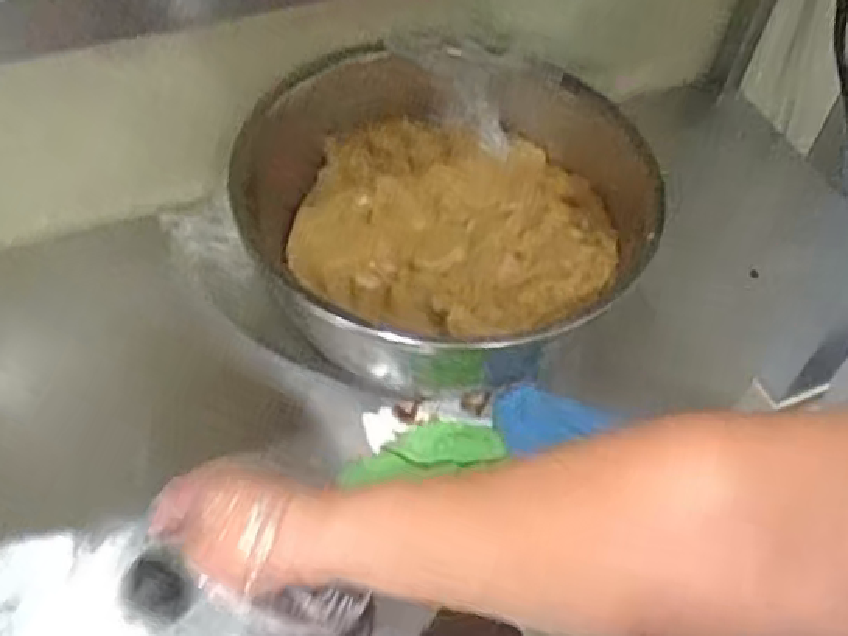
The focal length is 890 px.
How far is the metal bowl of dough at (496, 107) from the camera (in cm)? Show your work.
Edges: (232, 216), (665, 216)
True span ≈ 37.8 cm
Apparent span = 665 − 232 = 433 px
Depth = focal length × true span / apparent span = 890 × 37.8 / 433 = 77.7 cm
